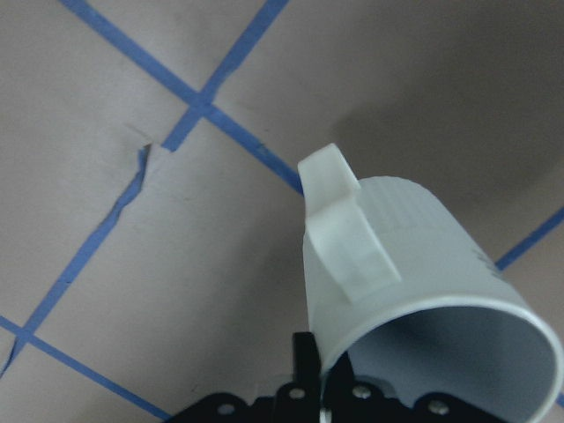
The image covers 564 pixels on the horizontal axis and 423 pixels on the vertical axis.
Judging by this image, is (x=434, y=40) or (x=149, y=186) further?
(x=149, y=186)

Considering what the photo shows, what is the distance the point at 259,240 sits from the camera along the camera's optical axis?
0.31 m

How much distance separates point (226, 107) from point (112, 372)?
0.821 feet

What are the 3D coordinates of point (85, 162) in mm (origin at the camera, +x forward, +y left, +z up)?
(285, 140, 34)

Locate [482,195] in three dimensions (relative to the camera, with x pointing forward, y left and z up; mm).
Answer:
(292, -141, 11)

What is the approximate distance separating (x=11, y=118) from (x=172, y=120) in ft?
0.36

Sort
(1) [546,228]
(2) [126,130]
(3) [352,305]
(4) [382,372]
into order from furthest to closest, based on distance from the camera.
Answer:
(1) [546,228]
(2) [126,130]
(4) [382,372]
(3) [352,305]

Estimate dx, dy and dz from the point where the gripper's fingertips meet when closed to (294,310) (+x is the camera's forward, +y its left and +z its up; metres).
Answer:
(0.171, 0.005, -0.023)

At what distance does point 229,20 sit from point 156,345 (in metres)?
0.26

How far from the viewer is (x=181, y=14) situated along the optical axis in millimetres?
252

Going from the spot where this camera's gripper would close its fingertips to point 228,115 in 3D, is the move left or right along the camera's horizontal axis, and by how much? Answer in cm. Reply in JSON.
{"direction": "left", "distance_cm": 5.0}

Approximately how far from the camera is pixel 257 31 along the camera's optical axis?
253 mm

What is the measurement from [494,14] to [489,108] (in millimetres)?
57

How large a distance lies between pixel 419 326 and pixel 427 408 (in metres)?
0.11

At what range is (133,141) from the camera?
10.98 inches

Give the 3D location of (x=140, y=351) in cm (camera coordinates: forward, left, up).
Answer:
(34.5, 12.3, -11.9)

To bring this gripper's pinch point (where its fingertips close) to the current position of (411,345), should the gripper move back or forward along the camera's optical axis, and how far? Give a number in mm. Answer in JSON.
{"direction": "forward", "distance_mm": 40}

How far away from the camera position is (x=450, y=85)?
0.865 feet

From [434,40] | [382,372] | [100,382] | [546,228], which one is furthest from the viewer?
[100,382]

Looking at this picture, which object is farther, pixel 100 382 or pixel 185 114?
pixel 100 382

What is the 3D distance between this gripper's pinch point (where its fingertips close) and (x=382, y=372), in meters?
0.04

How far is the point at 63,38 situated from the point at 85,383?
281 millimetres

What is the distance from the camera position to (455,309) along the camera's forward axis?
0.20 meters

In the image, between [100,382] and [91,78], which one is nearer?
[91,78]

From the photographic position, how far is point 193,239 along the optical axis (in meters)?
0.31

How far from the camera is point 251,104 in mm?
271

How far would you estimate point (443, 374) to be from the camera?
18.0cm
